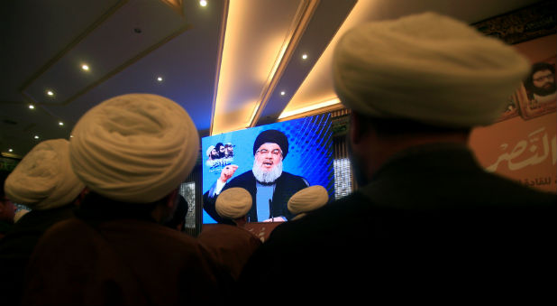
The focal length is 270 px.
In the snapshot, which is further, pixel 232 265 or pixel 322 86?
pixel 322 86

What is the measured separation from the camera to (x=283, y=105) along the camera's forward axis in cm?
648

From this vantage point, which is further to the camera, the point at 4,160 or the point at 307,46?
the point at 4,160

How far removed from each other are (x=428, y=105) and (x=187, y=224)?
449 inches

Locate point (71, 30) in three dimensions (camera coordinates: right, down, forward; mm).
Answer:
(-3090, -1831, 4098)

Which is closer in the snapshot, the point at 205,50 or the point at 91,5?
the point at 91,5

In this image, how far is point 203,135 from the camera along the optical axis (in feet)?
28.7

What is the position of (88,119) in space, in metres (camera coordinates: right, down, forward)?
(-0.67, -0.12, 0.96)

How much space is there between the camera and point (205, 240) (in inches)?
84.7

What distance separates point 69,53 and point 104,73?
2.16 ft

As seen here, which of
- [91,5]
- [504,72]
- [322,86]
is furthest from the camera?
[322,86]

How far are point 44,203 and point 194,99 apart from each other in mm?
5203

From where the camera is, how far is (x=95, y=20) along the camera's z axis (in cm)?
393

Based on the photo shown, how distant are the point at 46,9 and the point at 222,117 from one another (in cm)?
445

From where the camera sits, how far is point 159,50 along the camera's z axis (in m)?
4.57

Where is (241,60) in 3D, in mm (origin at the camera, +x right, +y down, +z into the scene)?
(-735, -1806, 5387)

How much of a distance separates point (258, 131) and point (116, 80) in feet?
10.1

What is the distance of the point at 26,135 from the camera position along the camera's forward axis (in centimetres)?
838

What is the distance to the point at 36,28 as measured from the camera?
13.1ft

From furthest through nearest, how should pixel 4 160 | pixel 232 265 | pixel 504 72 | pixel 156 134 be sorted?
pixel 4 160
pixel 232 265
pixel 156 134
pixel 504 72

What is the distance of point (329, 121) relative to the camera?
5746mm

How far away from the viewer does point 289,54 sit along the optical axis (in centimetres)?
466

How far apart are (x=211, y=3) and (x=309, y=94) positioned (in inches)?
129
